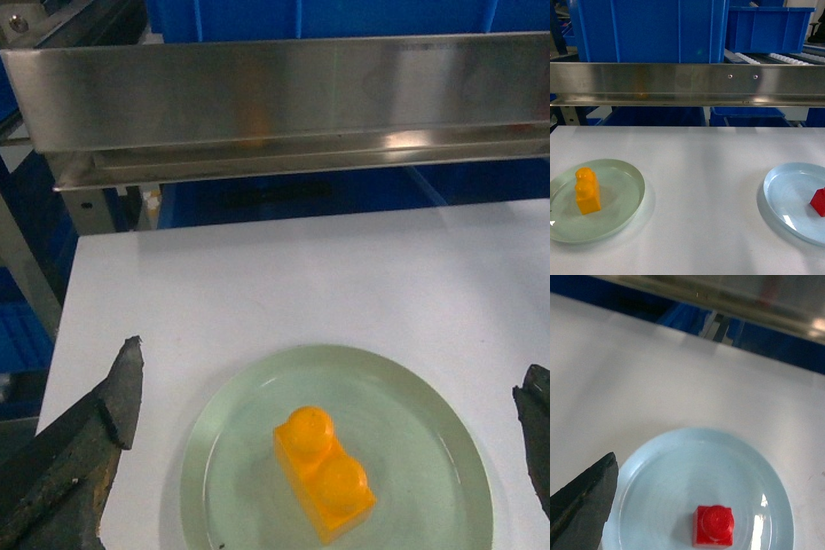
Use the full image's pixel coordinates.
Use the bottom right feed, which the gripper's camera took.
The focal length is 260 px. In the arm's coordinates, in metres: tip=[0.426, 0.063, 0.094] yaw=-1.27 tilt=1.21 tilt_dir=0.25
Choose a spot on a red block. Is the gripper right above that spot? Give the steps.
Red block: at (713, 525)
Going straight down, the gripper lands at: (686, 548)
Gap right in the picture ≈ 0.016 m
Gap up in the picture ≈ 0.008 m
Picture right, in the arm's axes = (cos(yaw), sin(yaw)) = (cos(-1.27), sin(-1.27)) = (0.296, -0.955)
Picture up, in the arm's axes = (-sin(yaw), cos(yaw)) = (0.955, 0.296)
Move = gap right × picture right + gap up × picture up = 0.016 × (0.296, -0.955) + 0.008 × (0.955, 0.296) = (0.012, -0.013) m
Target = tip + move = (0.426, 0.063) + (0.012, -0.013) = (0.438, 0.050) m
Length of the move = √(0.012² + (-0.013)²) = 0.018 m
Lined up (within 0.02 m)? 0.018 < 0.02, so yes
